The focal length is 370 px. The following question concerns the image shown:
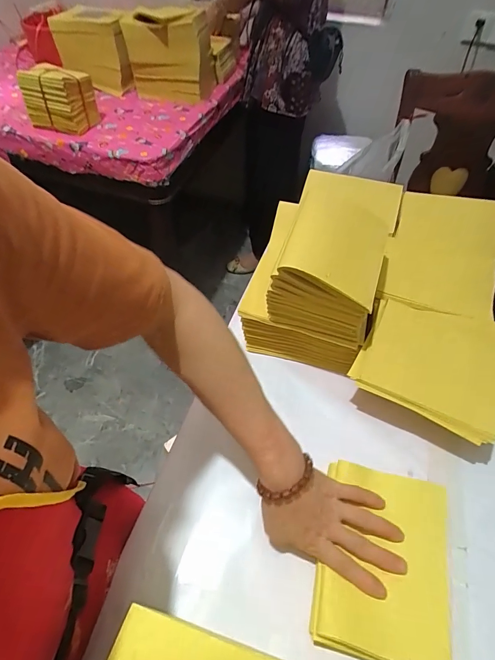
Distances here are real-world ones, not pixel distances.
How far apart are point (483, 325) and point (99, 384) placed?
135.1 centimetres

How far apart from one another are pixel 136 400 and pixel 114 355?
0.878 ft

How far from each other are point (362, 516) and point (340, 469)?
0.164 ft

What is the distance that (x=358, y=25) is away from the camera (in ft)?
5.097

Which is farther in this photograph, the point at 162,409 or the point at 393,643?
the point at 162,409

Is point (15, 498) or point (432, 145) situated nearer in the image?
point (15, 498)

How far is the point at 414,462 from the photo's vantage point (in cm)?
45.8

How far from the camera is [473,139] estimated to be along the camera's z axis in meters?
1.133

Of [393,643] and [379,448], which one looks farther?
[379,448]

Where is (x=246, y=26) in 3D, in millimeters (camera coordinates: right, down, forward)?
(-3, -1179, 1453)

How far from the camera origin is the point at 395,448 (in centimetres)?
46.5

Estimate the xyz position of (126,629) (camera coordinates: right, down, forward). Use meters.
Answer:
(-0.083, 0.206, 0.257)

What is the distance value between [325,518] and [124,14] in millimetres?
1552

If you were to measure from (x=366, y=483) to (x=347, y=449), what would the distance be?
0.061m

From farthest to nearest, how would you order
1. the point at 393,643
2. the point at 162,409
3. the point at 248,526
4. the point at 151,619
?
the point at 162,409
the point at 248,526
the point at 393,643
the point at 151,619

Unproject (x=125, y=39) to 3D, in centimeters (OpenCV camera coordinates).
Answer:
(-40.7, -97.1, 124.8)

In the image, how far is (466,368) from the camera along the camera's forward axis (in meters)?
0.461

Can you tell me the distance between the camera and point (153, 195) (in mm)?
1146

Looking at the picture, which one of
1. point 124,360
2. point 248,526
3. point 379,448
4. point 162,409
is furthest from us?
point 124,360

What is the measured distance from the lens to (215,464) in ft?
1.418

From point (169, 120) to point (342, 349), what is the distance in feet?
3.530

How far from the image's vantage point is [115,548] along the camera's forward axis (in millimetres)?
379

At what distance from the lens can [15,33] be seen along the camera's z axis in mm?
1586
